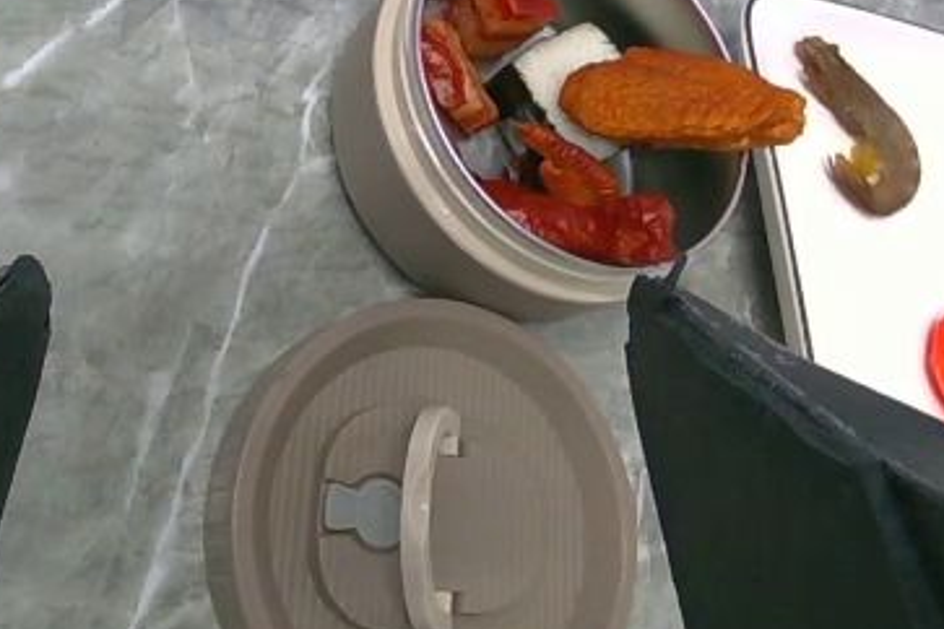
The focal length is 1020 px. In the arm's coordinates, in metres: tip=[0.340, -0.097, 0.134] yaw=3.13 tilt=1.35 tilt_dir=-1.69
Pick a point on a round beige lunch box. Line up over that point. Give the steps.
Round beige lunch box: pixel (425, 211)
Going straight down, the gripper lands at: (134, 433)
Offset right in the picture ~ 0.058 m
Offset up in the picture ~ 0.055 m
Picture right, in the arm's axes = (cos(yaw), sin(yaw)) = (cos(3.13), sin(3.13)) = (-1.000, 0.012)
Picture up, in the arm's axes = (-sin(yaw), cos(yaw)) = (-0.012, -1.000)
Move = offset right * picture right + offset up * picture up = 0.058 * (-1.000, 0.012) + 0.055 * (-0.012, -1.000) = (-0.059, -0.054) m
Target = tip + move = (0.340, -0.097) + (-0.059, -0.054) = (0.281, -0.151) m
Distance to move = sqrt((-0.059)**2 + (-0.054)**2) = 0.080 m
Lined up before moving (within 0.02 m)? 0.080 >= 0.02, so no
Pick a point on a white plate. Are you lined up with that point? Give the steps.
White plate: pixel (864, 284)
Going straight down, the gripper lands at: (134, 433)
Offset right in the picture ~ 0.251 m
Offset up in the picture ~ 0.074 m
Picture right, in the arm's axes = (cos(yaw), sin(yaw)) = (cos(3.13), sin(3.13)) = (-1.000, 0.012)
Picture up, in the arm's axes = (-sin(yaw), cos(yaw)) = (-0.012, -1.000)
Move = offset right * picture right + offset up * picture up = 0.251 * (-1.000, 0.012) + 0.074 * (-0.012, -1.000) = (-0.252, -0.071) m
Target = tip + move = (0.340, -0.097) + (-0.252, -0.071) = (0.088, -0.168) m
Distance to move = sqrt((-0.252)**2 + (-0.071)**2) = 0.262 m
Lined up (within 0.02 m)? 0.262 >= 0.02, so no
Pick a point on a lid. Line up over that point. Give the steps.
Lid: pixel (419, 523)
Going straight down, the gripper lands at: (134, 433)
Offset right in the picture ~ 0.059 m
Offset up in the picture ~ -0.020 m
Picture right, in the arm's axes = (cos(yaw), sin(yaw)) = (cos(3.13), sin(3.13)) = (-1.000, 0.012)
Picture up, in the arm's axes = (-sin(yaw), cos(yaw)) = (-0.012, -1.000)
Move = offset right * picture right + offset up * picture up = 0.059 * (-1.000, 0.012) + (-0.020) * (-0.012, -1.000) = (-0.059, 0.021) m
Target = tip + move = (0.340, -0.097) + (-0.059, 0.021) = (0.281, -0.076) m
Distance to move = sqrt((-0.059)**2 + 0.021**2) = 0.063 m
Lined up before moving (within 0.02 m)? 0.063 >= 0.02, so no
